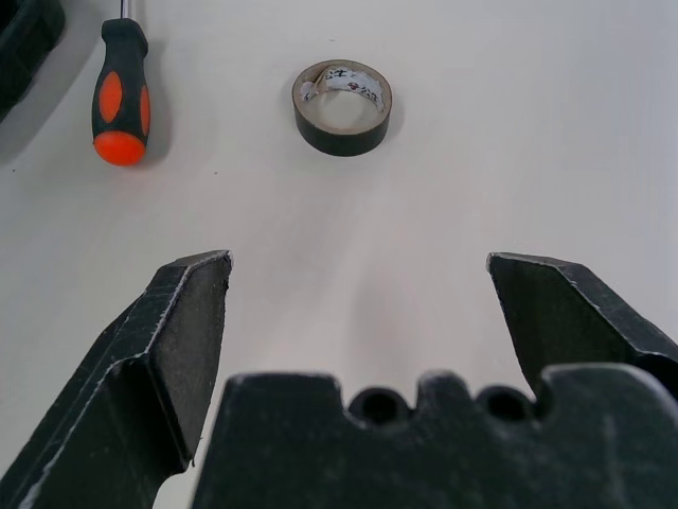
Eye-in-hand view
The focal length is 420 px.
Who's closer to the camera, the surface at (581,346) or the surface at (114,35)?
surface at (581,346)
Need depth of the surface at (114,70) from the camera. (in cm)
21.6
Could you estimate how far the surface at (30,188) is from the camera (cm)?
20.7
